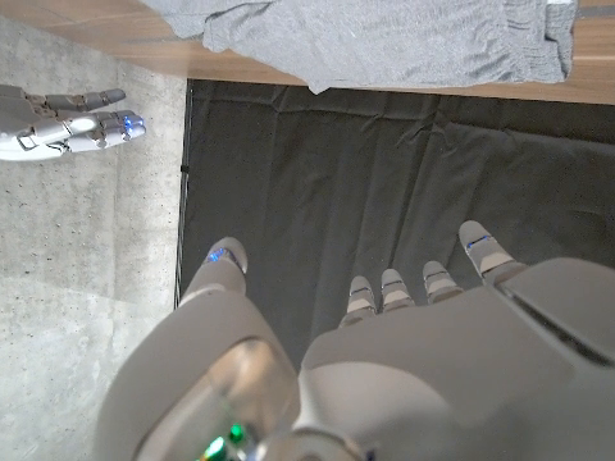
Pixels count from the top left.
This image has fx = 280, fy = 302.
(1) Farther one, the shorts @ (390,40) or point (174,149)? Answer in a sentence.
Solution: Depth comparison of the shorts @ (390,40) and point (174,149): the farther is point (174,149).
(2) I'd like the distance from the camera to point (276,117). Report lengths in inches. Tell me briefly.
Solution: The z-distance from the camera to point (276,117) is 30.2 inches.
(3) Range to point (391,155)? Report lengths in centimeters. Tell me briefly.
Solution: Point (391,155) is at a depth of 60.6 centimeters.
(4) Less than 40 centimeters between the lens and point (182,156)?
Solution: no
